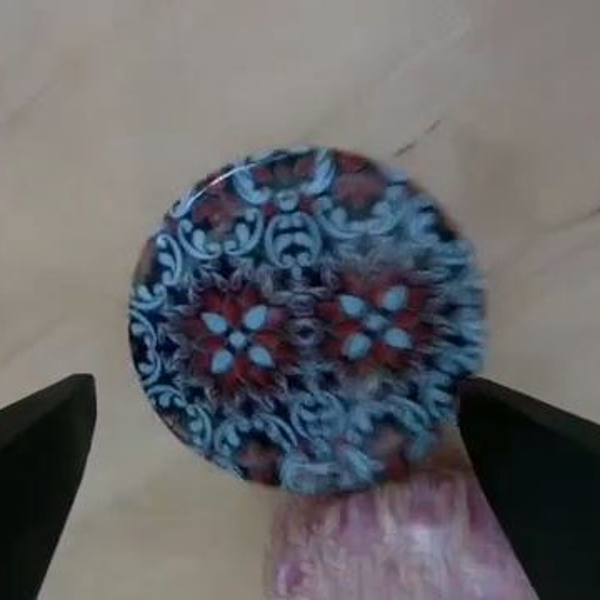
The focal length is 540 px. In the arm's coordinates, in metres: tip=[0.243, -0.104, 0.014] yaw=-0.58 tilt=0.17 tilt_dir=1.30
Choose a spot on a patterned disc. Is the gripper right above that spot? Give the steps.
Patterned disc: at (307, 320)
Where the gripper would land: (274, 399)
Error right in the image ≈ 0.005 m
Error up in the image ≈ 0.019 m
Image right, in the arm's axes = (cos(yaw), sin(yaw)) = (cos(-0.58), sin(-0.58)) = (0.836, -0.548)
Image up, in the arm's axes = (-sin(yaw), cos(yaw)) = (0.548, 0.836)
Move = error right × image right + error up × image up = 0.005 × (0.836, -0.548) + 0.019 × (0.548, 0.836) = (0.015, 0.013) m
New position = tip + move = (0.243, -0.104) + (0.015, 0.013) = (0.258, -0.091) m
Length of the move = √(0.015² + 0.013²) = 0.01985 m
Lined up (within 0.02 m)? 0.01985 < 0.02, so yes
